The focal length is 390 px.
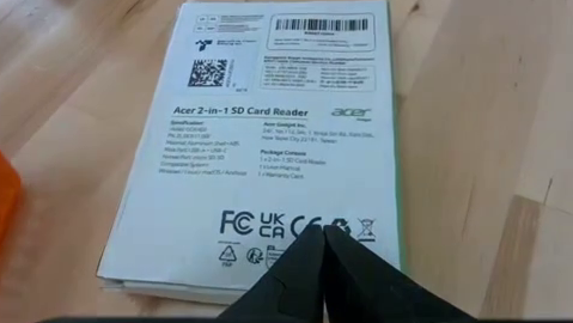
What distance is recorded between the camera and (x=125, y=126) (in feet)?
0.504

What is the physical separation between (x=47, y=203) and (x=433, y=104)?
0.145 m

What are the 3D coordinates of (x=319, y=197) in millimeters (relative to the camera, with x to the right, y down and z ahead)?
(11, 12, 122)

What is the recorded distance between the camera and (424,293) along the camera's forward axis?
6.6 cm

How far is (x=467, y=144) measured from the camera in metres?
0.131

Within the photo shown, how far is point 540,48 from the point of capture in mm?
147

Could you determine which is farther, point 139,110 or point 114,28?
point 114,28

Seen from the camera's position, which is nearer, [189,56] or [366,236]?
[366,236]

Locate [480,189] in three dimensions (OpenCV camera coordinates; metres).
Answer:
(0.062, 0.009, 0.122)

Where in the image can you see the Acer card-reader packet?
[278,138]

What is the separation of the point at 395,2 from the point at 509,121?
0.235ft

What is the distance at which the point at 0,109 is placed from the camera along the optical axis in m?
0.167

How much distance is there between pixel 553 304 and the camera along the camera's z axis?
103mm

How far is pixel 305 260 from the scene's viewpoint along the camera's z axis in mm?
81

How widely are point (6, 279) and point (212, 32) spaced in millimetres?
116

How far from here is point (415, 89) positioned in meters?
0.145

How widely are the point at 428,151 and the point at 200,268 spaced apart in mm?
84

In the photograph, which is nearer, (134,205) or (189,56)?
(134,205)
